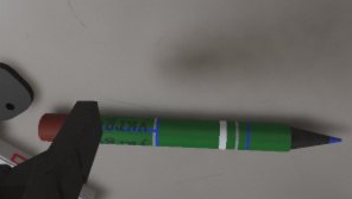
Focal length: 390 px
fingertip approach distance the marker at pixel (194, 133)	1.7 cm
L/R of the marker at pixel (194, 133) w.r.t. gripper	Left
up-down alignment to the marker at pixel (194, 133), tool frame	2.3 cm down
